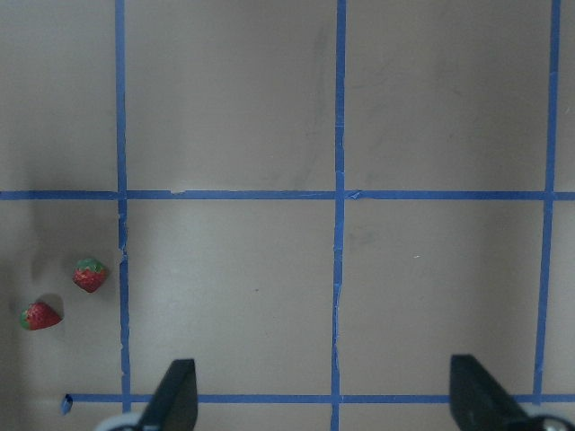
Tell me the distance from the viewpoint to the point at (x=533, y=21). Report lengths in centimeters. Depth: 45.2 centimeters.
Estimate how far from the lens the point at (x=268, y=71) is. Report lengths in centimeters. I'd estimate 45.6 centimeters.
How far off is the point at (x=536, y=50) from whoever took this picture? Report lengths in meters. I'd say 0.454 meters.
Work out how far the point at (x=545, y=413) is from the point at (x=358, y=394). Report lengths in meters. Somewhere around 0.220 meters.
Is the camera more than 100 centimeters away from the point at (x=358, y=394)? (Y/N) N
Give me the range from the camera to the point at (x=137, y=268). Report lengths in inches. Approximately 18.5 inches.
